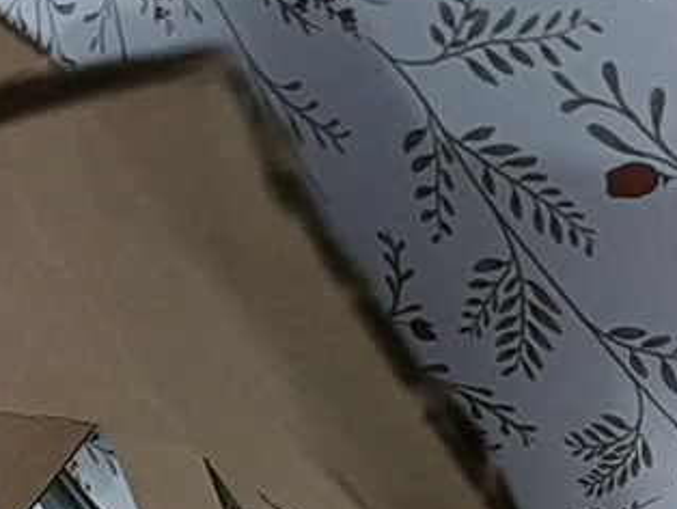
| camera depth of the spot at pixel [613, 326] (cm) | 14.4 |
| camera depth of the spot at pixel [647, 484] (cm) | 14.8 |
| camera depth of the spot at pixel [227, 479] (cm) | 21.5 |
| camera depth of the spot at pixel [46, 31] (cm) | 21.9 |
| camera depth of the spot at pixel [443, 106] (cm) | 15.2 |
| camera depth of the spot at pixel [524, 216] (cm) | 14.8 |
